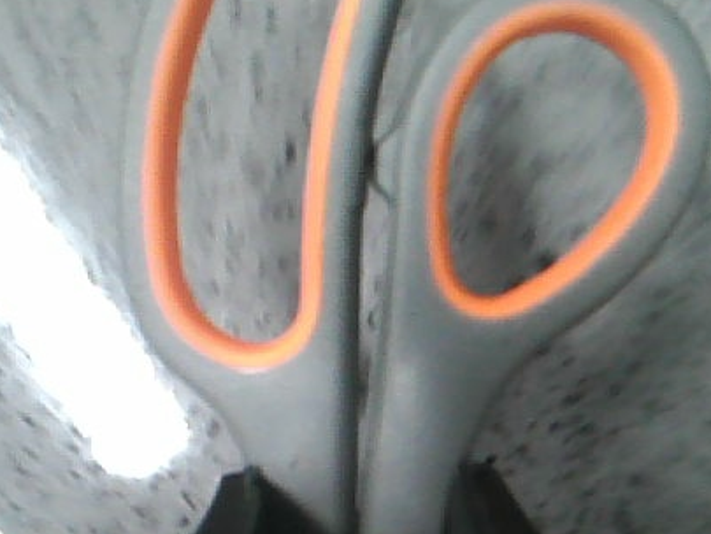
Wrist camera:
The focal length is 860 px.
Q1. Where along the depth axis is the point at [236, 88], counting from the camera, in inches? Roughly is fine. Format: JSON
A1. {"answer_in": 7}

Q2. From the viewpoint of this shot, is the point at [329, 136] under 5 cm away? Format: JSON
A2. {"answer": false}

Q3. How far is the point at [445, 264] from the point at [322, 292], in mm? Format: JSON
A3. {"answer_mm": 15}

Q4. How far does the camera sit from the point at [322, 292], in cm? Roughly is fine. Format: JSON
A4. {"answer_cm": 10}

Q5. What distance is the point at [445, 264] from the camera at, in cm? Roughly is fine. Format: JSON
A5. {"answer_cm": 11}

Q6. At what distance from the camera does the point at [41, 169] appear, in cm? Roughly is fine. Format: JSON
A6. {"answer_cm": 17}

